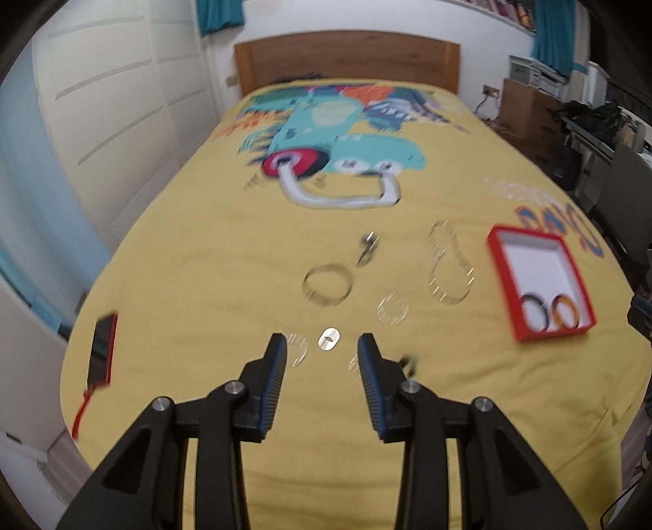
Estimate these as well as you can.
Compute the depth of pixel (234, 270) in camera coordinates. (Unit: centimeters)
About 39.8 cm.
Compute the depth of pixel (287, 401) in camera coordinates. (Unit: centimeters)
About 26.8 cm.
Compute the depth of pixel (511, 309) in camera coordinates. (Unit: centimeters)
About 29.6 cm.
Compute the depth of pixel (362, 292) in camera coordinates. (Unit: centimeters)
About 35.4 cm.
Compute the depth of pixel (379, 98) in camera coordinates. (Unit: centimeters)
About 106.1 cm.
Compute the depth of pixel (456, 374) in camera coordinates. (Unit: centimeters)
About 26.5 cm.
